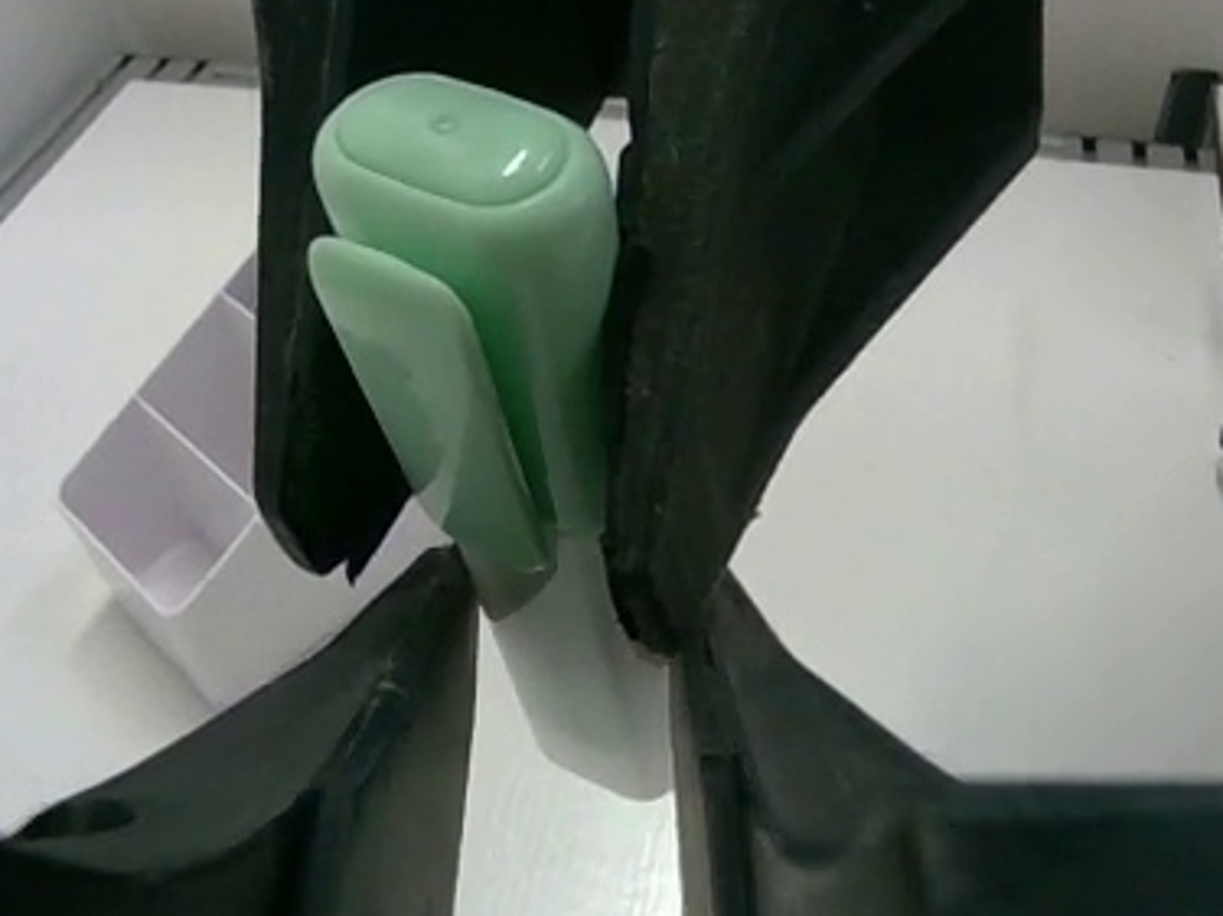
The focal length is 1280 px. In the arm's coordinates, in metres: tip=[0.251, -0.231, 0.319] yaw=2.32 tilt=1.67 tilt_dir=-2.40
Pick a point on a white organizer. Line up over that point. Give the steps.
White organizer: pixel (158, 497)
Spot straight below the gripper: below the picture
Offset right in the picture ~ -0.208 m
Offset up in the picture ~ 0.266 m
Picture right, in the arm's axes = (cos(yaw), sin(yaw)) = (cos(2.32), sin(2.32)) = (-0.681, 0.732)
Picture up, in the arm's axes = (-sin(yaw), cos(yaw)) = (-0.732, -0.681)
Move = offset right * picture right + offset up * picture up = -0.208 * (-0.681, 0.732) + 0.266 * (-0.732, -0.681) = (-0.053, -0.333) m
Goal = tip + move = (0.251, -0.231) + (-0.053, -0.333) = (0.198, -0.564) m
Distance to move = sqrt((-0.053)**2 + (-0.333)**2) = 0.337 m
Lined up to begin with (within 0.02 m)? 0.337 >= 0.02, so no
